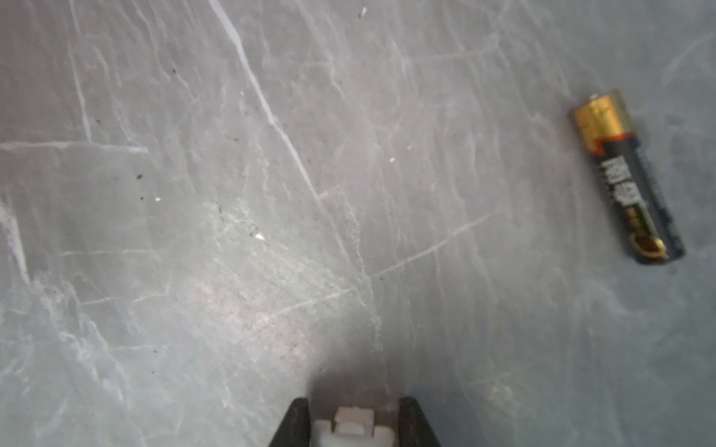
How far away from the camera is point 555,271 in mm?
89

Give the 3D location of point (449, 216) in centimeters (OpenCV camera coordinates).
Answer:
(2.7, -0.2, 9.2)

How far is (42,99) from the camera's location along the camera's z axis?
0.351 ft

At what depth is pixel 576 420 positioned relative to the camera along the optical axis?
0.09 metres

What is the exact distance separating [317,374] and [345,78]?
0.281ft

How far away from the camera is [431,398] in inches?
3.71

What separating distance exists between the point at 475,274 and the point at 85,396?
0.14 metres

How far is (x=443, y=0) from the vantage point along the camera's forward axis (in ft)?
0.30

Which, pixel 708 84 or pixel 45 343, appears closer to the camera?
pixel 708 84

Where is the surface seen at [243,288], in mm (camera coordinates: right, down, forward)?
(-37, 20, 100)

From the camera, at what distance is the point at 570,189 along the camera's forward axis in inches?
3.49

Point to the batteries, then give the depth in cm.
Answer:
(628, 179), 7.9 cm

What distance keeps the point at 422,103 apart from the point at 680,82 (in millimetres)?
68

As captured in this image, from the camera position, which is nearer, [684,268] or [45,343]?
[684,268]

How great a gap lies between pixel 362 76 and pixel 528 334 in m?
0.09

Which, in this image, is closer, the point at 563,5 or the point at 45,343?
the point at 563,5

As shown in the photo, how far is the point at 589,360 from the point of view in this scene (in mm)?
89

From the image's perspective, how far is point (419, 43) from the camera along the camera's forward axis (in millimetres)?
92
